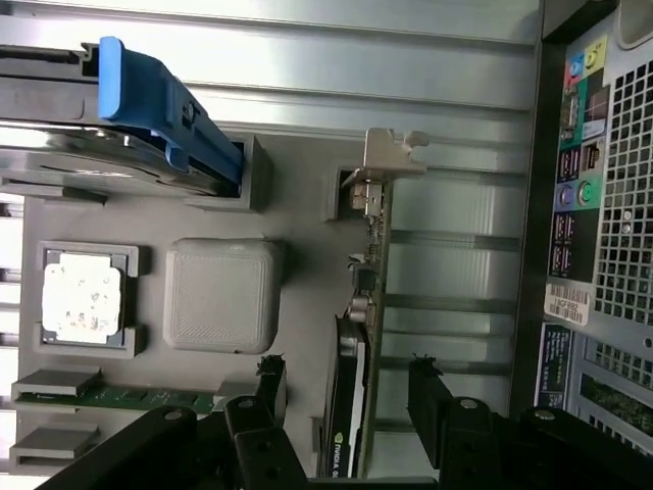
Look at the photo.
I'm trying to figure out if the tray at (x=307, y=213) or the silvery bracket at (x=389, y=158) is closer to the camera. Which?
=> the silvery bracket
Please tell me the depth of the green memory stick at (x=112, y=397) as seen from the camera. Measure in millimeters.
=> approx. 223 millimeters
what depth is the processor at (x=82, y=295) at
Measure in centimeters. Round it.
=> approx. 22 centimeters
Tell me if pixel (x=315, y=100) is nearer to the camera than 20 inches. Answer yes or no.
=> yes
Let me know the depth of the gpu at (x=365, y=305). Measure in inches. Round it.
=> approx. 7 inches
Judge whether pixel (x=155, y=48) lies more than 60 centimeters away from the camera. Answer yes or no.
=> no
